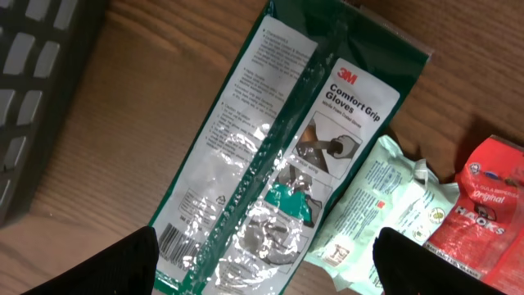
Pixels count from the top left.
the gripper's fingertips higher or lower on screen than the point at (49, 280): Higher.
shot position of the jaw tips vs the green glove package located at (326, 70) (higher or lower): Lower.
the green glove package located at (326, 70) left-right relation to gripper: Right.
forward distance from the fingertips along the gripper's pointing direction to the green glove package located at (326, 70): 0.15 m.
